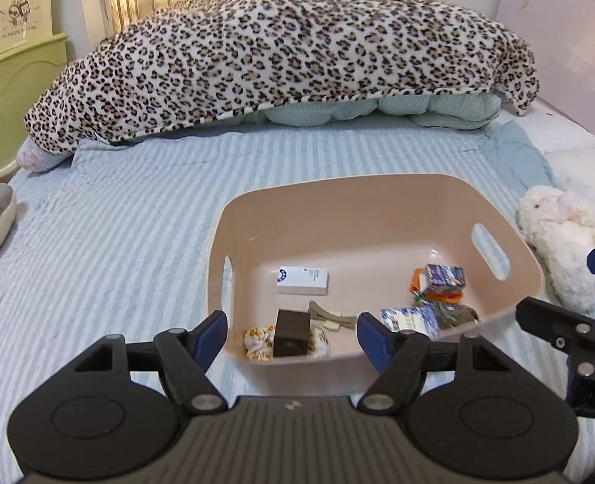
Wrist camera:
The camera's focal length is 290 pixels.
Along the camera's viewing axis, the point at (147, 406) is 53mm out.
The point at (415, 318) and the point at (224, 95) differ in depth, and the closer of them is the point at (415, 318).
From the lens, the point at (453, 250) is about 355mm away.
